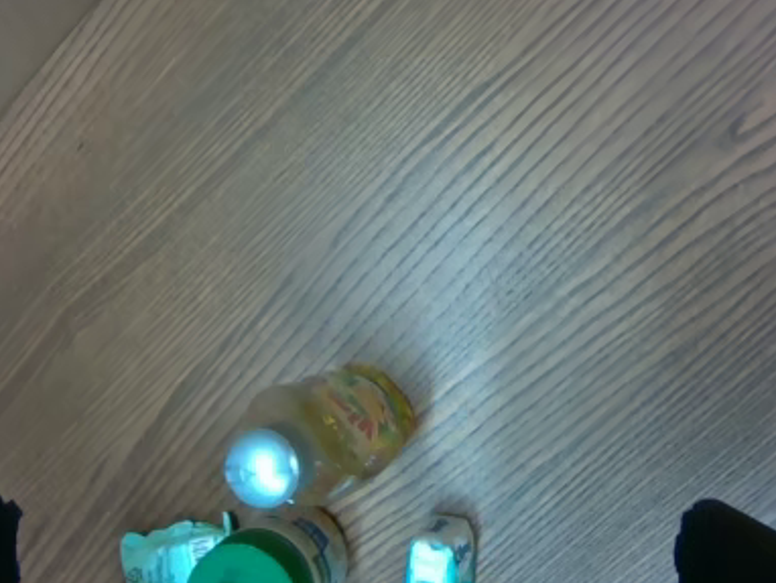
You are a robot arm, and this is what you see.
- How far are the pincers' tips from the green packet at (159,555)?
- Approx. 15.2 inches.
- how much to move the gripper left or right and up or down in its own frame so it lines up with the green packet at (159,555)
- Left 5.3 inches, then down 10.5 inches.
